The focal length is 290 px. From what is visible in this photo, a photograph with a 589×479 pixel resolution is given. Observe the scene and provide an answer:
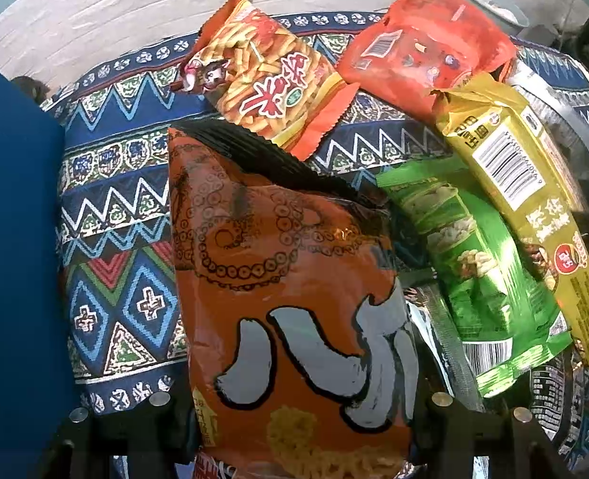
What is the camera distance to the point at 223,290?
7.1 cm

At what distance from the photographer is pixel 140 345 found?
0.389ft

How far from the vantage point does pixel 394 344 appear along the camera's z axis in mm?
71

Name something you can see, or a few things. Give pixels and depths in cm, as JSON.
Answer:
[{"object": "green packet", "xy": [472, 269], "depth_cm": 11.0}, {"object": "red packet", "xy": [424, 55], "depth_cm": 14.7}, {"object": "patterned tablecloth", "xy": [120, 211], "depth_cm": 13.5}, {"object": "big orange octopus-print snack bag", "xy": [292, 306], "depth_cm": 7.0}, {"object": "yellow bar packet", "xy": [525, 202], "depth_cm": 9.7}]

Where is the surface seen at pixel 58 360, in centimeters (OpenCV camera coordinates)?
(-12.1, 5.7, 10.3)

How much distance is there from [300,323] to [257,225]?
0.090 ft

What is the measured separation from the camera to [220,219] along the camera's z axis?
0.076m

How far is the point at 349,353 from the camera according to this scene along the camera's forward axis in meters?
0.067

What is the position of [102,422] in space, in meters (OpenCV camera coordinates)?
(-0.056, 0.050, 0.058)

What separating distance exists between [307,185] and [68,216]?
0.434ft

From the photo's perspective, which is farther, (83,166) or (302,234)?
(83,166)

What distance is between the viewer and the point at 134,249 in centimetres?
13.1

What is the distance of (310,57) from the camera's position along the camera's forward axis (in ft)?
0.462

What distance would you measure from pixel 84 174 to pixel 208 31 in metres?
0.104

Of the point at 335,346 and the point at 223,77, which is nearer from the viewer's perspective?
the point at 335,346

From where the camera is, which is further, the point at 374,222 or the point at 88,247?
the point at 88,247

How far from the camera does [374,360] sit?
6.8cm

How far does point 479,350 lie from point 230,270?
114mm
